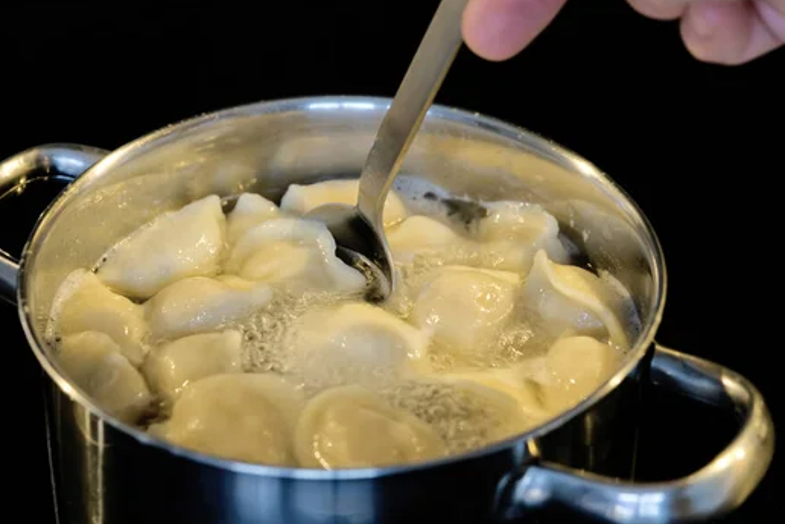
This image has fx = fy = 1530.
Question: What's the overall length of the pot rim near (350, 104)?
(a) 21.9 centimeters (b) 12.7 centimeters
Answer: (a) 21.9 centimeters

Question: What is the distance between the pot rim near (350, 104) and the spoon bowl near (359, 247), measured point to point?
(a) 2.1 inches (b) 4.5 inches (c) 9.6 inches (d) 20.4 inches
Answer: (a) 2.1 inches

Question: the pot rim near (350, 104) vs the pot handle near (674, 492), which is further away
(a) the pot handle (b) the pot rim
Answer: (b) the pot rim

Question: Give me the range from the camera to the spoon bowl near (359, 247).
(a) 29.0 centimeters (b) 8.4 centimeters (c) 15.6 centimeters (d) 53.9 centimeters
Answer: (d) 53.9 centimeters

